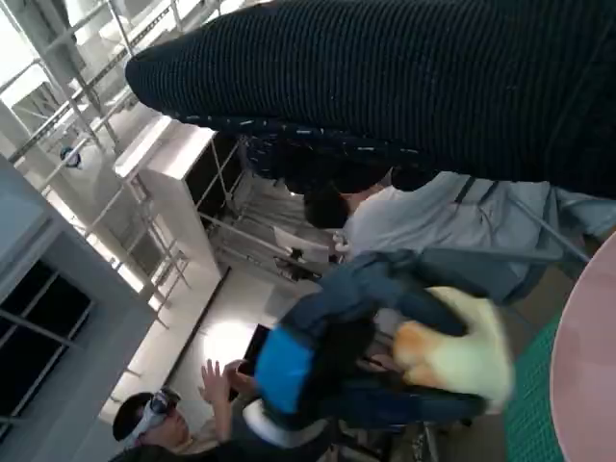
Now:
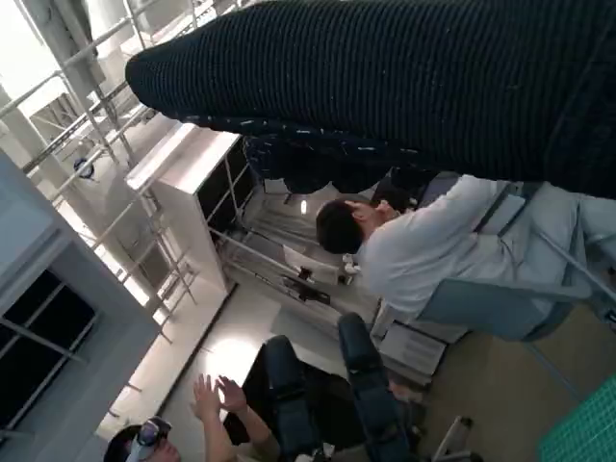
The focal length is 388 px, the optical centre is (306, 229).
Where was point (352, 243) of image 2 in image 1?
[339, 218]
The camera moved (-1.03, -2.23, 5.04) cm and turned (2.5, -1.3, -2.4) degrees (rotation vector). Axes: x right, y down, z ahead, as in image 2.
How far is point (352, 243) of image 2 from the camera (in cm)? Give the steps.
Match in image 1: (339, 218)
Lens distortion: small
Corrected for the turn = (339, 218) rotated by (-2.5, 1.3, 2.4) degrees = (348, 237)
Shift in y = 237 − 243 = -6 px, too small to triangulate
Estimated depth ≈ 142.4 cm
